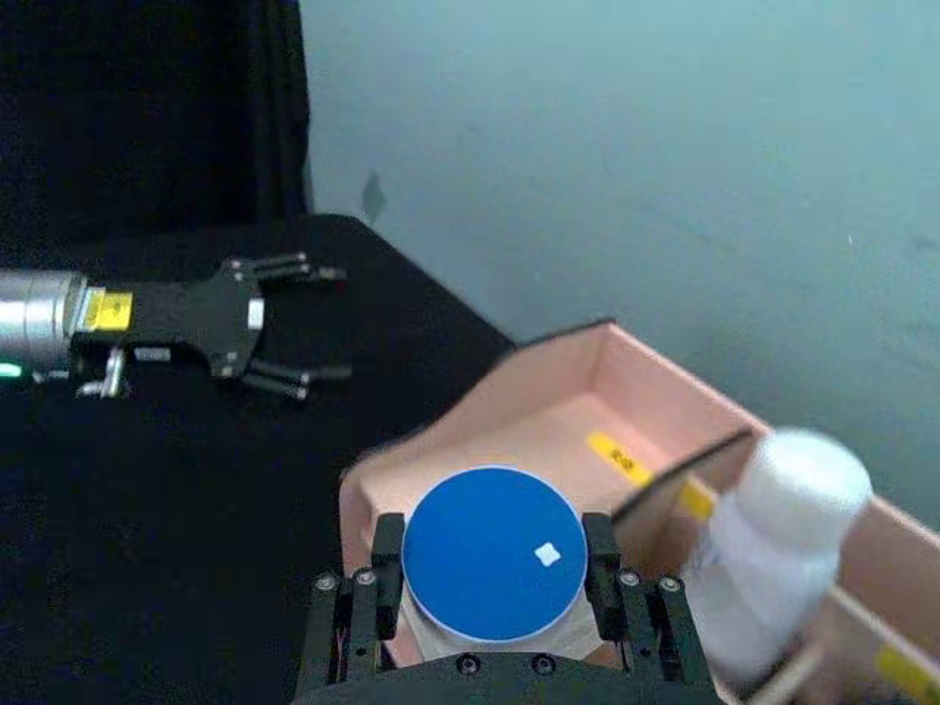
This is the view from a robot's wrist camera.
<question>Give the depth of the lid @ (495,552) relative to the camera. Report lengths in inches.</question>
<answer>5.8</answer>
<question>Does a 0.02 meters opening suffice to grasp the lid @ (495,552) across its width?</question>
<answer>Nope</answer>
